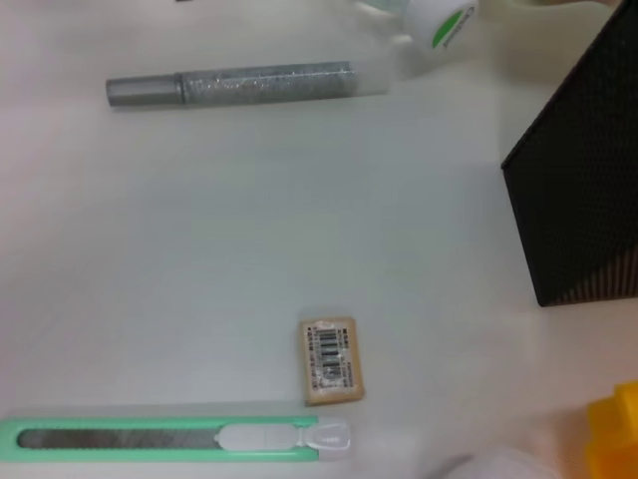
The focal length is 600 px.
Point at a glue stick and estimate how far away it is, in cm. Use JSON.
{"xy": [235, 84], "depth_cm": 27.7}
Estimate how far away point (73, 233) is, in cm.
25.4
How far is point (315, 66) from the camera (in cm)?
28.5
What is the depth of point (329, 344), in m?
0.239
